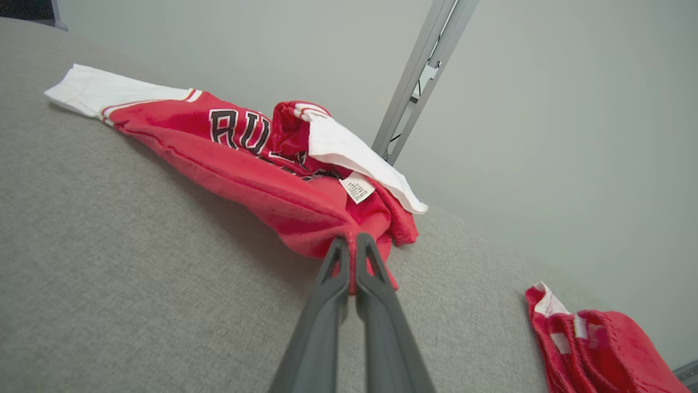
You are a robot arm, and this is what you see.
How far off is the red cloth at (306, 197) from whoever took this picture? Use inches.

The red cloth at (306, 197) sits about 5.0 in away.

